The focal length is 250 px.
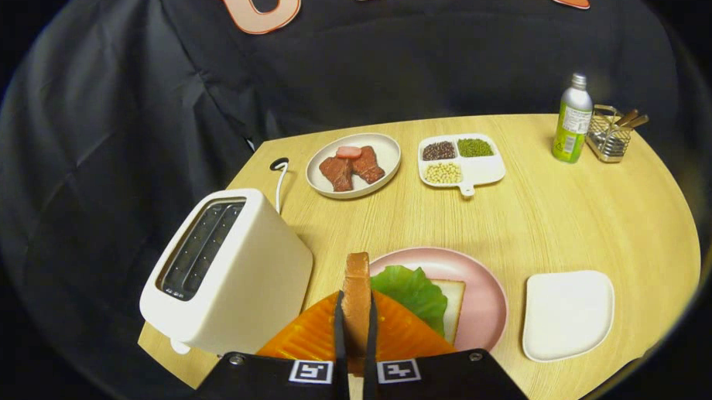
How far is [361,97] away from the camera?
0.713m

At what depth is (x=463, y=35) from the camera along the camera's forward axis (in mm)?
460

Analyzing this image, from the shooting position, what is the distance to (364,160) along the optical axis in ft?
1.642

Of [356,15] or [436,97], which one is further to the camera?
[436,97]

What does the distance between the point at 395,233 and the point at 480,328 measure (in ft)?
0.654

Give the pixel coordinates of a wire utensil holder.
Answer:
(611, 132)

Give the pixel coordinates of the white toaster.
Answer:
(230,273)

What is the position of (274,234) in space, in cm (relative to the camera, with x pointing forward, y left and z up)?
(26.8, 9.0, -4.4)

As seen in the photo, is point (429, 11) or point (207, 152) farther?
point (207, 152)

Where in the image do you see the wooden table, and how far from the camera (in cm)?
(552, 211), 30.7 cm

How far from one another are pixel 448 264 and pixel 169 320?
30.8cm

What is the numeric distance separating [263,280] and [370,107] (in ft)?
2.197

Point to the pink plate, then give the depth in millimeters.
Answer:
(485, 289), 251 millimeters

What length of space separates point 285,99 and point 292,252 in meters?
0.721

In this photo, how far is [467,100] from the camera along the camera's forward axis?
0.613 m

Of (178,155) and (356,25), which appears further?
(178,155)

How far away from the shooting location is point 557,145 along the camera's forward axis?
0.364 metres

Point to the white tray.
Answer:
[566,316]

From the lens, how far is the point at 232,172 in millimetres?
949

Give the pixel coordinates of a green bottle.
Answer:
(573,122)

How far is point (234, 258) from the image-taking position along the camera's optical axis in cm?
20.3

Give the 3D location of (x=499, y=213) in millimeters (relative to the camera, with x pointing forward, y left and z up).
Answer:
(340, -216, -26)

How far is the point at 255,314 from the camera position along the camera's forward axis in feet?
0.698
